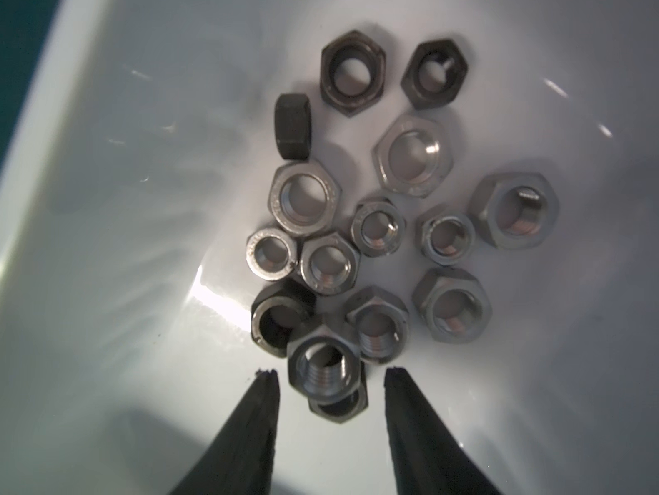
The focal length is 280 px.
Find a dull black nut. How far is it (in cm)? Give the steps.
Location: (291, 114)
Opposite edges: (274, 126), (311, 126)
Span in the image = 311 - 274 = 37 px
Physical span ~ 1.1 cm
Distance = focal length * physical span / span in the image = 280 * 1.1 / 37 = 8.3 cm
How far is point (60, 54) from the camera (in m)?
0.046
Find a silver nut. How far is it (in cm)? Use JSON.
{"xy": [513, 208], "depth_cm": 10.3}
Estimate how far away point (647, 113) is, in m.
0.097
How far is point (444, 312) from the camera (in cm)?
11.0
